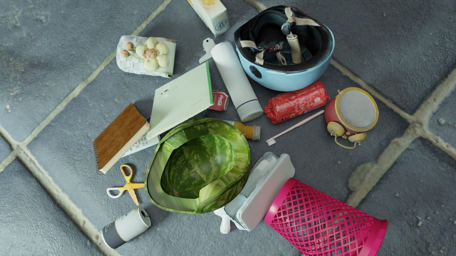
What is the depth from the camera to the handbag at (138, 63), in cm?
93.2
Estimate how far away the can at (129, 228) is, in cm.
85.5
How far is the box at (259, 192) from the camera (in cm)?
80.2
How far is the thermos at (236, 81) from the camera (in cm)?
91.2
